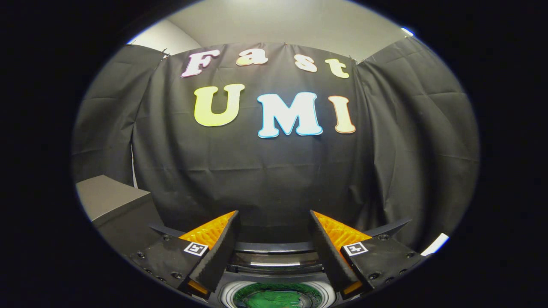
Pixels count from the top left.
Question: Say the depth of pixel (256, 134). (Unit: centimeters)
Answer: I'd estimate 72.2 cm.

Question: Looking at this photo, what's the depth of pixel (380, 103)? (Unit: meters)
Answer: Its depth is about 0.702 m.

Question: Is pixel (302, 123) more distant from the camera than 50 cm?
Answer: yes

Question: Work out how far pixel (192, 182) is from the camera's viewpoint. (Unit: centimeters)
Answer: It's roughly 67.6 cm from the lens.

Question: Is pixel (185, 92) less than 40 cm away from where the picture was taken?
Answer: no

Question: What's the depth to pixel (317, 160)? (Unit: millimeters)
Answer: About 754 mm from the camera.

